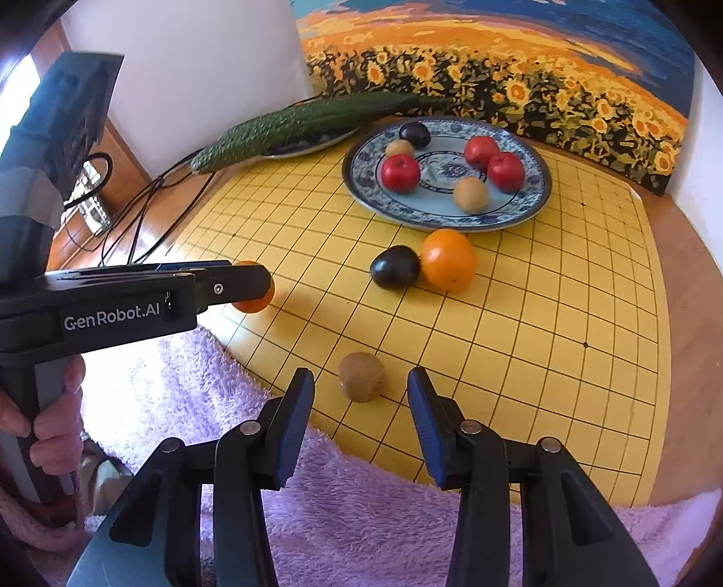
what depth is the blue patterned plate at x=533, y=199 at
[mm] Number only. -> 167
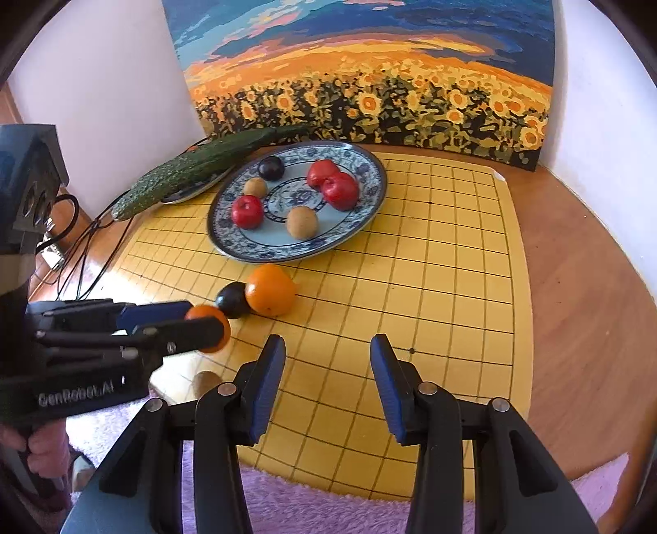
what depth is the long green bumpy cucumber at x=194, y=166 at
[mm] Number only. -> 252
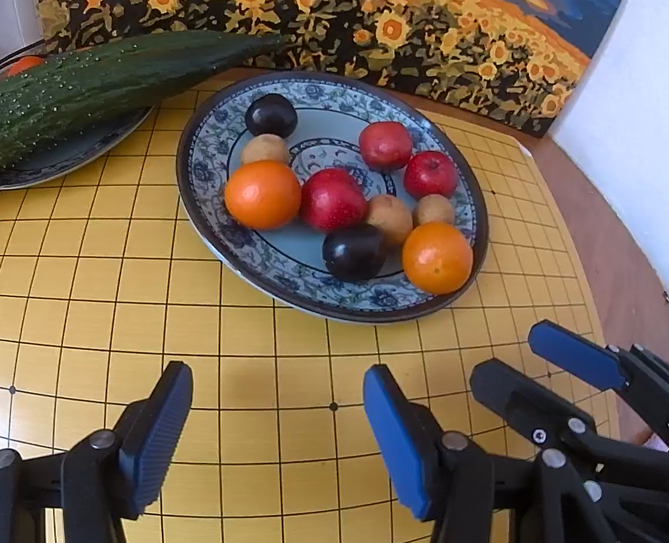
what depth is the long green cucumber at x=58, y=105 at
[mm] Number only. -> 118
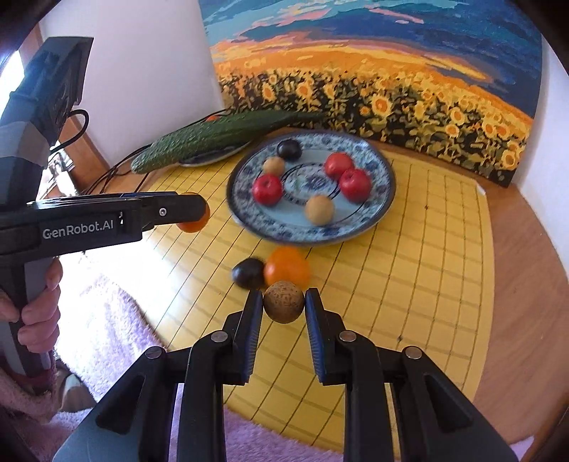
what depth is the small brown round fruit at x=283, y=301 at
[mm] Number only. -> 112
